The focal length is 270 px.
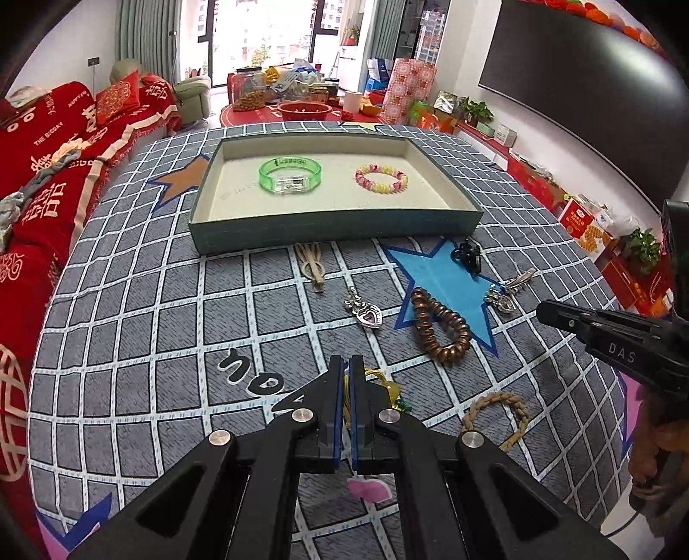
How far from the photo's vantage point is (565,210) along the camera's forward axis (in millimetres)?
1024

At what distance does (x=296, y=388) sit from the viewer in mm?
153

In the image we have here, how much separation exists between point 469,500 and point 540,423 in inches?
6.58

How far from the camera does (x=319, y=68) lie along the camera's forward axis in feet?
4.121

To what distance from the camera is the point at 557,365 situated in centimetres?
18.3

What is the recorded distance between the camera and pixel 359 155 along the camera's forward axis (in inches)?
14.29

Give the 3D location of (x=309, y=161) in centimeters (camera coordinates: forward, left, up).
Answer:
(29.7, 4.7, 16.4)

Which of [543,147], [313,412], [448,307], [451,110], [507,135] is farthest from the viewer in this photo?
[451,110]

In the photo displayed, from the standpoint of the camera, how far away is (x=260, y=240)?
213 mm

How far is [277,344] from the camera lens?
0.555 feet

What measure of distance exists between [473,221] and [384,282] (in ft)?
0.442

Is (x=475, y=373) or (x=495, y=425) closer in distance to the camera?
(x=495, y=425)

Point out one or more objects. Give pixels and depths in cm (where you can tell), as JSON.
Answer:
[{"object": "grid-patterned grey cloth", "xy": [129, 328], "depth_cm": 15.4}, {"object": "translucent green plastic bangle", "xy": [291, 175]}, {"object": "shallow teal cardboard tray", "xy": [336, 231], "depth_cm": 22.7}, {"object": "brown coiled hair tie", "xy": [439, 328]}, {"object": "pink-and-yellow beaded bracelet", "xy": [381, 179]}]

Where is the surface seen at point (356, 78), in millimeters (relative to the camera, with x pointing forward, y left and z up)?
(2659, -115, 2859)

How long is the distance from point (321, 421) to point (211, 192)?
27.5 cm

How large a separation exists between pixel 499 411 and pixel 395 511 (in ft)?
0.331

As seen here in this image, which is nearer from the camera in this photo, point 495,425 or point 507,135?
point 495,425

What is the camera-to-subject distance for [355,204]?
27.3 cm
